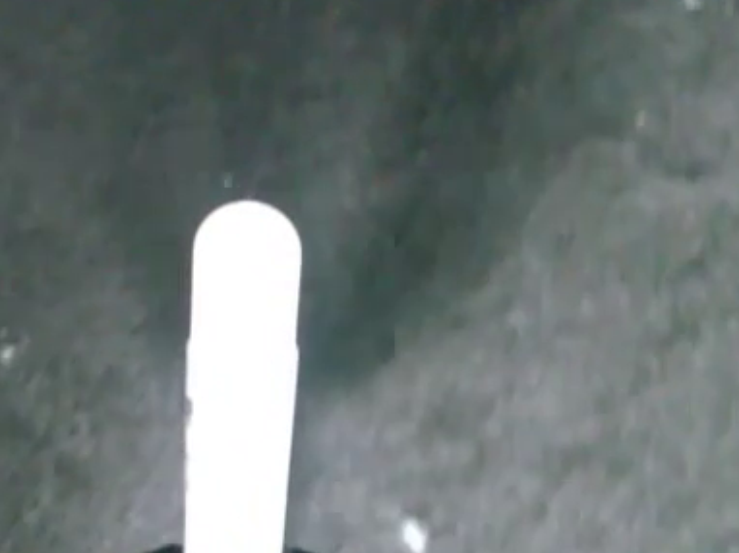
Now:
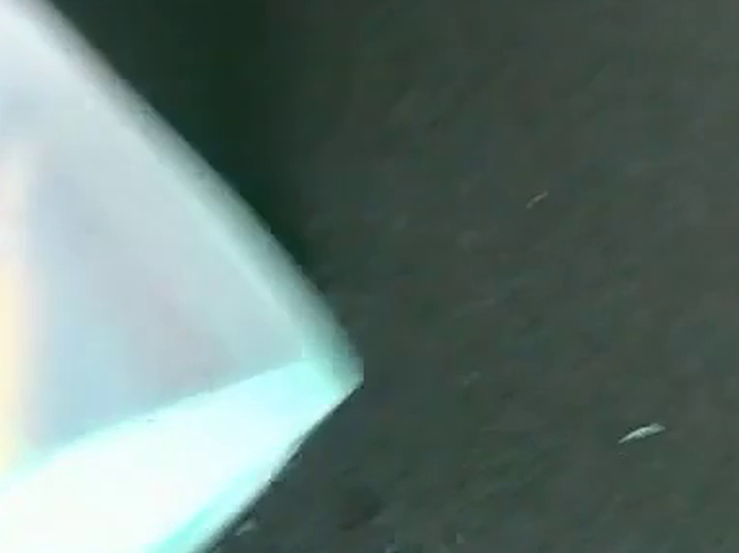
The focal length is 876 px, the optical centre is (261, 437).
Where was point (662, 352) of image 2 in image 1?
out of view
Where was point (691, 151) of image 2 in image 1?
out of view
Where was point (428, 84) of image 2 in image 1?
out of view
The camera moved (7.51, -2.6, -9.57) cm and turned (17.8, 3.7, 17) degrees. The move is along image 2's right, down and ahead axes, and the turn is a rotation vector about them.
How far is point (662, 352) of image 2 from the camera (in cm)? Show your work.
Match in image 1: out of view, so can't triangulate
Estimated depth ≈ 26.6 cm
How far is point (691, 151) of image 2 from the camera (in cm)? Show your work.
Match in image 1: out of view, so can't triangulate
Estimated depth ≈ 26.2 cm
